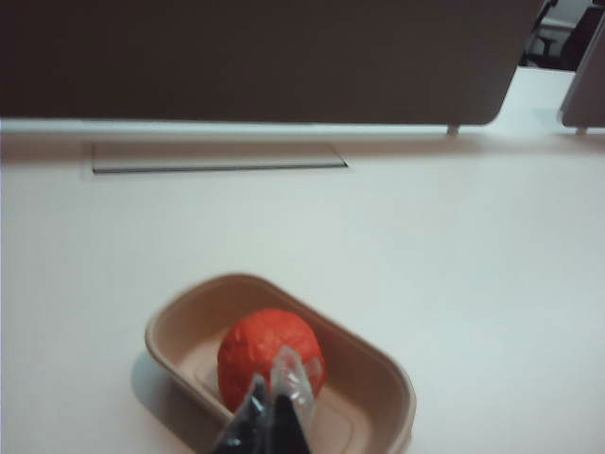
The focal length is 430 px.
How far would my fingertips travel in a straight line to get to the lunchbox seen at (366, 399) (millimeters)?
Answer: The lunchbox seen at (366, 399) is 241 mm away.
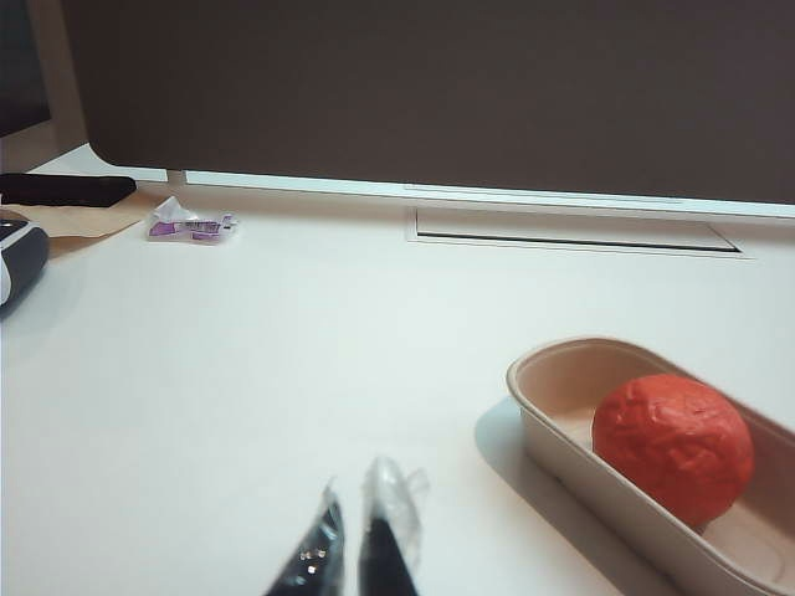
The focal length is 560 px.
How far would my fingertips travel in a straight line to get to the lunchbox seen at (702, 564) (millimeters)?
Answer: The lunchbox seen at (702, 564) is 203 mm away.
